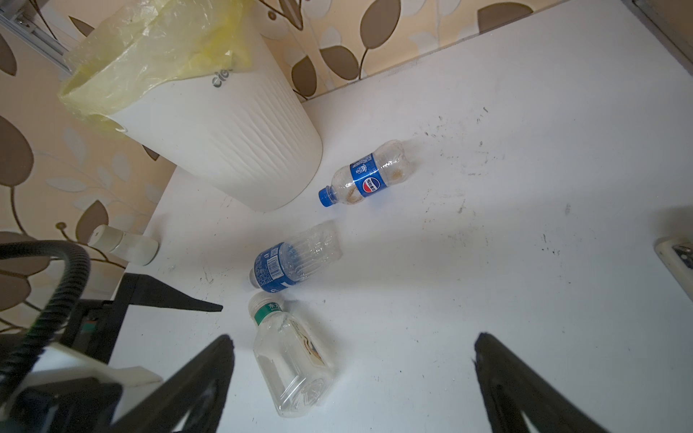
Tell me the distance from the viewpoint to the point at column 264, row 308. I need it in cm. Roughly is fine.
35
Between the point at column 630, row 88 and the point at column 164, row 396, which is at greater depth?
point at column 630, row 88
How far off is the point at column 164, row 396 from the point at column 264, row 308? I need it in cm. Roughly is fine.
31
How far from the camera would you say the point at column 593, row 157 is? I need it in cm. Roughly is fine.
30
